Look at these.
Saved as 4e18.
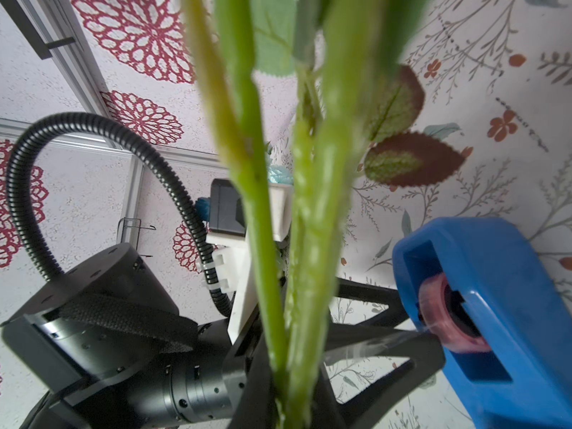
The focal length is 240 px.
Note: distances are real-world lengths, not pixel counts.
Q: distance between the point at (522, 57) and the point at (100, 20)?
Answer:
about 20.4 in
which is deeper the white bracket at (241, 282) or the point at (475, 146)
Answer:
the point at (475, 146)
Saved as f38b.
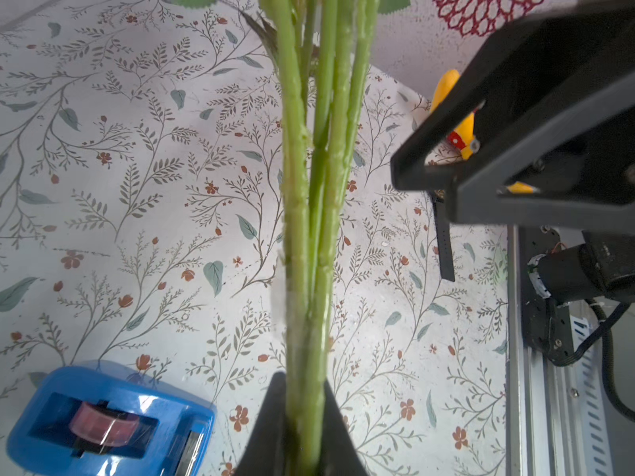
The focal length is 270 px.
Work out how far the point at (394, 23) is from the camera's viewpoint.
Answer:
about 19.7 in
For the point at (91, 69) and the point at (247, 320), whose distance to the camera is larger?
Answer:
the point at (91, 69)
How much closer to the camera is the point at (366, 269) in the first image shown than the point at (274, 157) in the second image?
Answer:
2.9 in
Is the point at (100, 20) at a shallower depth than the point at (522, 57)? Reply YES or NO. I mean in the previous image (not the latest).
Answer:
NO
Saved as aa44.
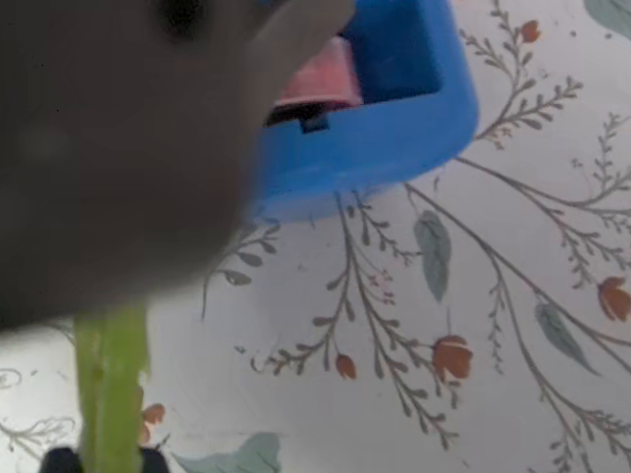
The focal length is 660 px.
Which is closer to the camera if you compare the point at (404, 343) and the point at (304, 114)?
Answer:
the point at (304, 114)
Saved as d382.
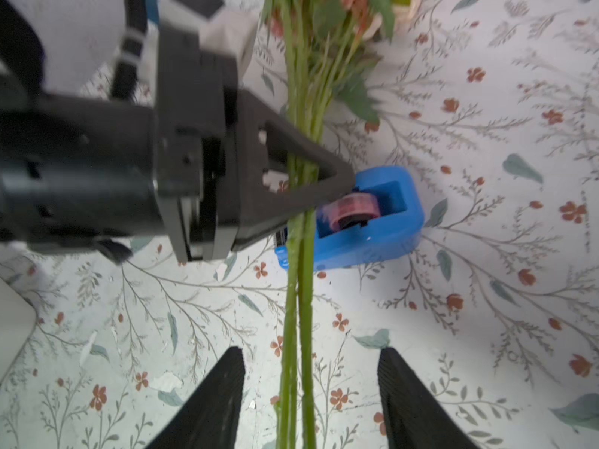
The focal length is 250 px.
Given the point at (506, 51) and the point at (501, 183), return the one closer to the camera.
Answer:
the point at (501, 183)
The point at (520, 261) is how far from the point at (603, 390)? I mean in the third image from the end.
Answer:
about 6.8 in
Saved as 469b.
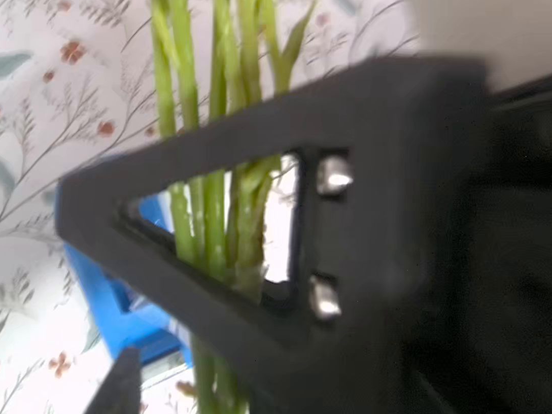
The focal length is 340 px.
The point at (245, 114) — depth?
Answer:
about 2.6 in
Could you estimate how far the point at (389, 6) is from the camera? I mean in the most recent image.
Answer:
about 10.9 in
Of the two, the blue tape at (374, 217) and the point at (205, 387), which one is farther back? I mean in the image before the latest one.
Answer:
the blue tape at (374, 217)
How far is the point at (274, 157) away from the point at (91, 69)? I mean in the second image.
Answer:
about 9.2 in
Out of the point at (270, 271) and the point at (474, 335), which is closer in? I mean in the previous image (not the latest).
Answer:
the point at (474, 335)
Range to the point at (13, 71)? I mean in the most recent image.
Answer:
about 7.3 in
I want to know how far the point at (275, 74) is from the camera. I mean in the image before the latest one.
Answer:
about 12.0 in
